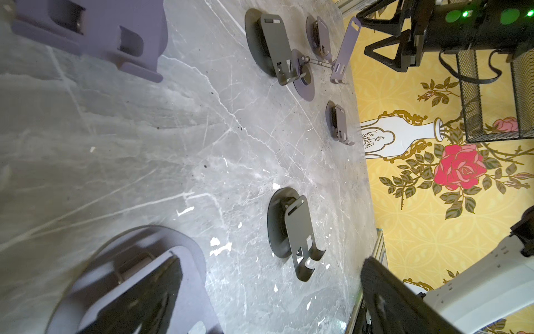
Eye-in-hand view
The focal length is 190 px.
### How much should the hand move up or down, in its own frame, to line up with the purple phone stand at pixel <117, 30> (millimetres)?
You need 103 millimeters up.

### Should the jaws be shifted right to match up with the purple phone stand at pixel <117, 30>? Reply YES or NO.
NO

### find the forward offset of the purple phone stand at pixel <117, 30> from the fingertips along the tool axis
Answer in millimetres.
I'd say 70 millimeters.

